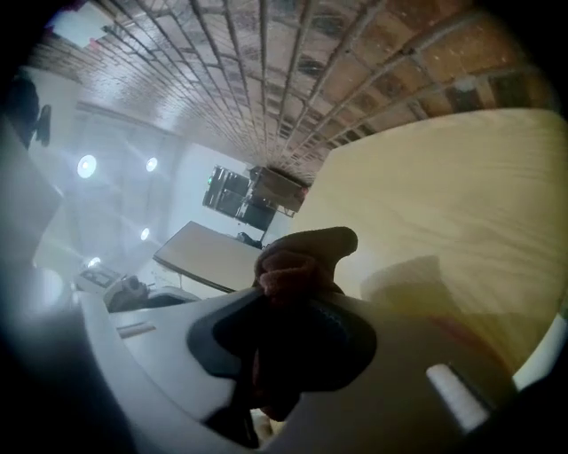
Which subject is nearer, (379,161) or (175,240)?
(379,161)

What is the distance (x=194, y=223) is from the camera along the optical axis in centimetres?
192.9

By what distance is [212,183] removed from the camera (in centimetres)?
484.6

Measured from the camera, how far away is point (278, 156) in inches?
42.55

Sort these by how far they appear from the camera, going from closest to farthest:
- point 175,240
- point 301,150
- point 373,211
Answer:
1. point 373,211
2. point 301,150
3. point 175,240

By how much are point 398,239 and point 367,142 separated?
0.850 ft

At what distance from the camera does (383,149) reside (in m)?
0.21

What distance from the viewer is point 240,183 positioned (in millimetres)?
5050

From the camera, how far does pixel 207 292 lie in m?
1.33

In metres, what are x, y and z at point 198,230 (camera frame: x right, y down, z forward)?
(-1.340, 0.146, 1.839)

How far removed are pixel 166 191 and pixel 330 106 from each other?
6.55m

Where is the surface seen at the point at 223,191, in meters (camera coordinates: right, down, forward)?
(-2.515, -1.189, 5.031)

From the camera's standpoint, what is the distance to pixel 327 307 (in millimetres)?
69

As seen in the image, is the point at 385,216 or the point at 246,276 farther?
the point at 246,276

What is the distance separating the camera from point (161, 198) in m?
4.37

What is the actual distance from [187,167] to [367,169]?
6152 mm

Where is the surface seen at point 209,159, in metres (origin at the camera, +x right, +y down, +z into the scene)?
(-2.990, -2.431, 4.526)

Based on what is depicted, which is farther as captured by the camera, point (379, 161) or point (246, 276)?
point (246, 276)

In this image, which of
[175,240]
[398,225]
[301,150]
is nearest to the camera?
[398,225]

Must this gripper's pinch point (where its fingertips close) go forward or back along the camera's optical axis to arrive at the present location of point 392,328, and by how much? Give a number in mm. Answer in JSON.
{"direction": "back", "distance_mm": 65}

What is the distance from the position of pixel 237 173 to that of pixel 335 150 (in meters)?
5.20

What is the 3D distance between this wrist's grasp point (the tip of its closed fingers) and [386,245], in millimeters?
148

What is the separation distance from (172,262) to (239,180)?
4353 millimetres

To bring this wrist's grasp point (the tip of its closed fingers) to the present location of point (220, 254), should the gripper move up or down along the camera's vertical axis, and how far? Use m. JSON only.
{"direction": "down", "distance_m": 0.406}

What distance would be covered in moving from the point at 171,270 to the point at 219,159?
471.7 cm

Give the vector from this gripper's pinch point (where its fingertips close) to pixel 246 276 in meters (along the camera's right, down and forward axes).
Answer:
(-0.507, 0.660, 1.524)

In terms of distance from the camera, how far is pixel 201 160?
4.48m
